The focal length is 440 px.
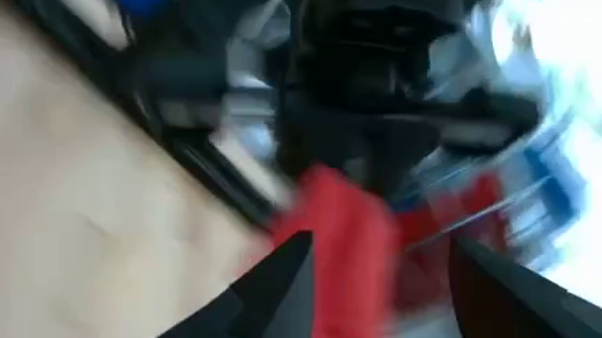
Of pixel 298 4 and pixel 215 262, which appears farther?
pixel 215 262

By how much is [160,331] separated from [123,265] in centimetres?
7.4

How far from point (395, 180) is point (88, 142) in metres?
0.37

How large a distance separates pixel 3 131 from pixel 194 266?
9.72 inches

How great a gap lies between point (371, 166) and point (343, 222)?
0.092 ft

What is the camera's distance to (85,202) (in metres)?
0.42

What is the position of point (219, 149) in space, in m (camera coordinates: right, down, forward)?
(-0.124, -0.031, 0.699)

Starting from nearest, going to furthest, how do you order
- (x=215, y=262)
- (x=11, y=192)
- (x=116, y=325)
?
(x=11, y=192)
(x=116, y=325)
(x=215, y=262)

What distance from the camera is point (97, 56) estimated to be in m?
0.51

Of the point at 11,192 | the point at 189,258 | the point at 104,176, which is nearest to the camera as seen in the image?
the point at 11,192

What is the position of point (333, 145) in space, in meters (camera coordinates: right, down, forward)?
(0.014, -0.010, 0.181)

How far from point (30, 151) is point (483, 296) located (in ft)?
1.32

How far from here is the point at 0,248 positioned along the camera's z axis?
32.8 cm

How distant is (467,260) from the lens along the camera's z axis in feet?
0.29

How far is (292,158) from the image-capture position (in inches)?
7.34

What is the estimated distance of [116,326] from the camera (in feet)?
1.28

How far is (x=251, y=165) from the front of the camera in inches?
31.23

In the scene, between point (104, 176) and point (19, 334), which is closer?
point (19, 334)

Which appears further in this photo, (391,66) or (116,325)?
(116,325)

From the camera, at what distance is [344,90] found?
0.18 m

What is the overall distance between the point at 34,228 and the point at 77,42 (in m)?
0.22

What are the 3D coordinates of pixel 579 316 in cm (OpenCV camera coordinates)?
(4.3, 2.3, 6.3)

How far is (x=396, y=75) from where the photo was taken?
0.19m
